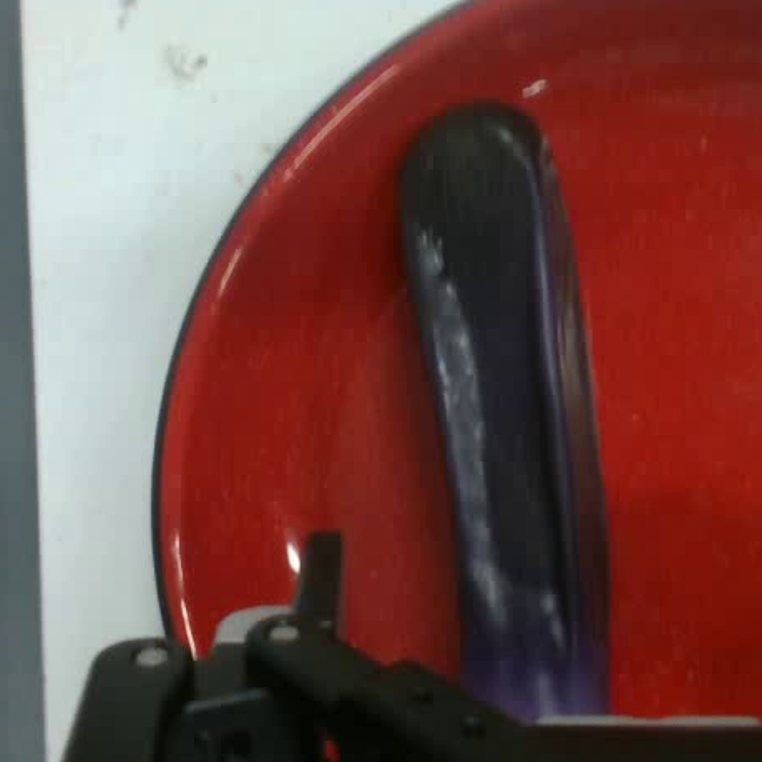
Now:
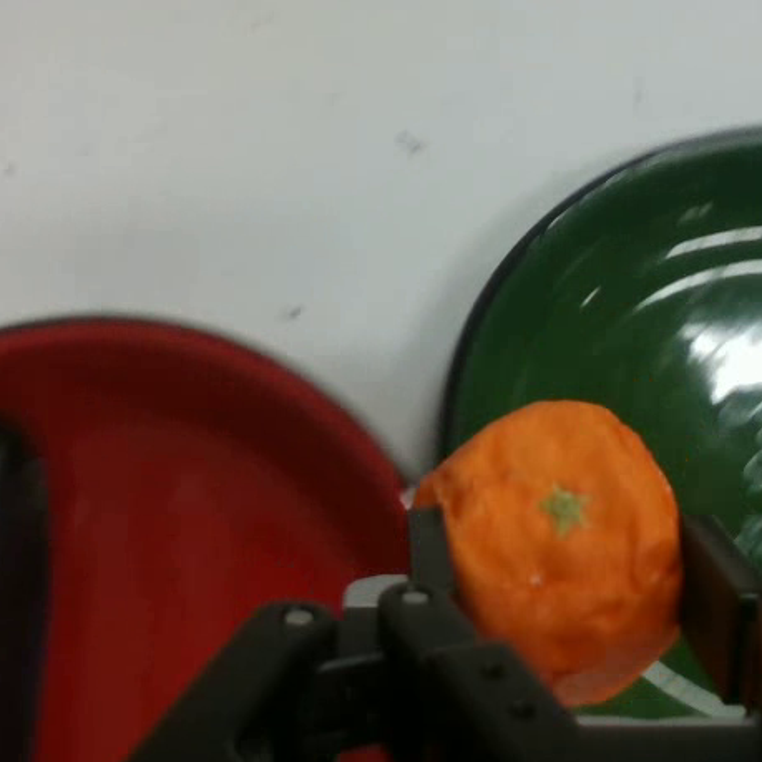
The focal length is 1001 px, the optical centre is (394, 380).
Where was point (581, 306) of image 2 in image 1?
out of view
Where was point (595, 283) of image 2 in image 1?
out of view
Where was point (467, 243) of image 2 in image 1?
out of view
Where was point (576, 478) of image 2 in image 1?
out of view
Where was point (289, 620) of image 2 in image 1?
on the gripper
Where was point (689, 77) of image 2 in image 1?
out of view
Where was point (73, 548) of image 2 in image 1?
[597, 268]
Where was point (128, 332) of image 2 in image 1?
out of view
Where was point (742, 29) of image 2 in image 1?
out of view
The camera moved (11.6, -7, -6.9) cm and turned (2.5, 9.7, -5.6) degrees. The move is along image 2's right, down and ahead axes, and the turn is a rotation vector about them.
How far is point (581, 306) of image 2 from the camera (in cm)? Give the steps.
Same point in image 1: out of view, so can't triangulate
Depth: about 33.2 cm
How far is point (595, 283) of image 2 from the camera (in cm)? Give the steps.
Same point in image 1: out of view, so can't triangulate
Depth: about 33.4 cm
